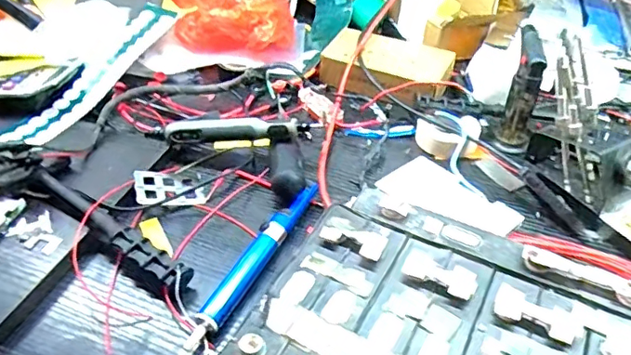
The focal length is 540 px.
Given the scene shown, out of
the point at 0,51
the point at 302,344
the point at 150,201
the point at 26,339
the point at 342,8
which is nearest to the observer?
the point at 302,344

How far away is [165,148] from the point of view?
1.803 ft

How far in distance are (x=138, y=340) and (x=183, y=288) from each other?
50 mm

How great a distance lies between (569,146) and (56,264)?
0.466 m

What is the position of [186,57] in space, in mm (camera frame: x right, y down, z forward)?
(-171, -160, 708)

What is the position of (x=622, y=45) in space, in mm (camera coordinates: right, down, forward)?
(388, -167, 672)

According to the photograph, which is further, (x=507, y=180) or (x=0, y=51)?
(x=0, y=51)

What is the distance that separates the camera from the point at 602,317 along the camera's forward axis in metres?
0.306

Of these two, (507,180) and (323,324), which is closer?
(323,324)

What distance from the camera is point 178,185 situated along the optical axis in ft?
1.727

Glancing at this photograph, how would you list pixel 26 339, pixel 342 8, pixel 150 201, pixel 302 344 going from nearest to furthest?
pixel 302 344
pixel 26 339
pixel 150 201
pixel 342 8

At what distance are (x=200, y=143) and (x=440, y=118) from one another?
0.260 m

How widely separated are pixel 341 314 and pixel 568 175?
1.062ft

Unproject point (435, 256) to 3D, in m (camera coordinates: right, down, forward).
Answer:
(0.075, 0.049, 0.337)

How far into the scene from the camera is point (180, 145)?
0.562m

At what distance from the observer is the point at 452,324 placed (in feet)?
0.990

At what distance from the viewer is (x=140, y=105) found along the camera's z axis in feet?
1.977

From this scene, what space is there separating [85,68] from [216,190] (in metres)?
0.247

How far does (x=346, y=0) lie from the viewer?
0.757 m

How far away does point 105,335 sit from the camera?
40.3cm

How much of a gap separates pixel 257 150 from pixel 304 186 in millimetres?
107

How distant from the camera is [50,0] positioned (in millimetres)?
710

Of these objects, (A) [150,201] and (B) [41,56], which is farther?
(B) [41,56]
